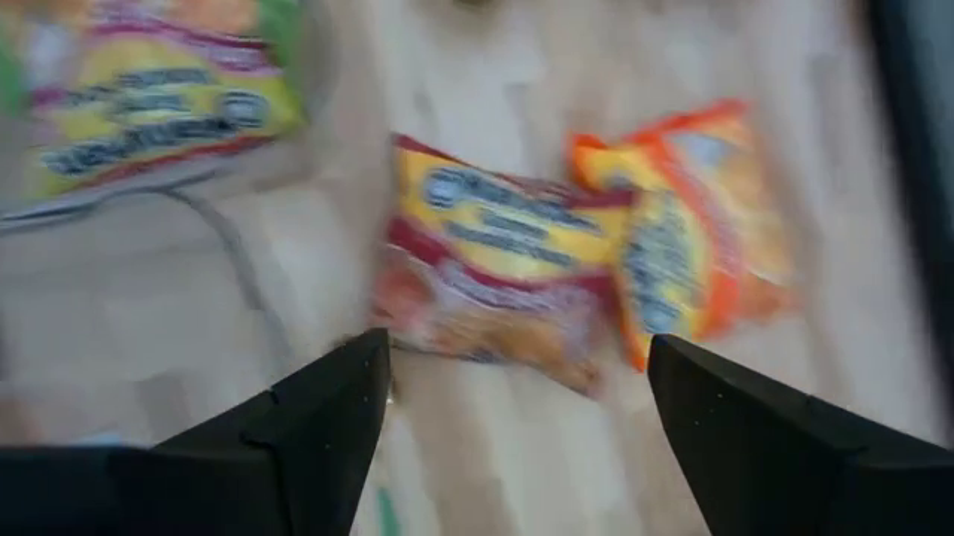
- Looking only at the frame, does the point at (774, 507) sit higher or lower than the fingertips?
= lower
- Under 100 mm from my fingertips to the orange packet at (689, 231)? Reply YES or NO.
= NO
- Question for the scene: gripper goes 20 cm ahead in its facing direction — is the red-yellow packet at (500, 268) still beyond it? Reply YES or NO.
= NO
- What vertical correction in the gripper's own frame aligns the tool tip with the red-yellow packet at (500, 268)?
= down by 27 mm
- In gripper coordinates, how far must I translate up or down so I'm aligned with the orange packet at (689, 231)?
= down by 20 mm
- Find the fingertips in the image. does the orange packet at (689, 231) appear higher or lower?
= higher
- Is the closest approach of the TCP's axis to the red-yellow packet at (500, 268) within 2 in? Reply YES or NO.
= YES
